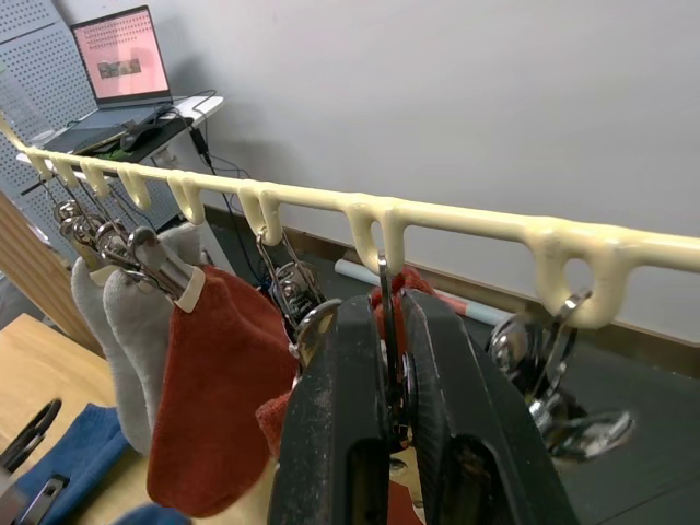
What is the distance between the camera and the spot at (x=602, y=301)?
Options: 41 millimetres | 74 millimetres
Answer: 74 millimetres
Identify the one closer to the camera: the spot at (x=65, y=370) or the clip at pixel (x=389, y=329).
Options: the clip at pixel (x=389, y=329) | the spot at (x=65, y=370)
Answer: the clip at pixel (x=389, y=329)
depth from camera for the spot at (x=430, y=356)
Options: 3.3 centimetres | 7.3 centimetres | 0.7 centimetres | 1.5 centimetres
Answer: 7.3 centimetres
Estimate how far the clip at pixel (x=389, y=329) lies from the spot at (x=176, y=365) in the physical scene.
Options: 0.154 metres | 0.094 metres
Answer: 0.154 metres
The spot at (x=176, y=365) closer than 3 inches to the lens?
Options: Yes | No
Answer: No
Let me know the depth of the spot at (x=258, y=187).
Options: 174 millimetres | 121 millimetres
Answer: 121 millimetres
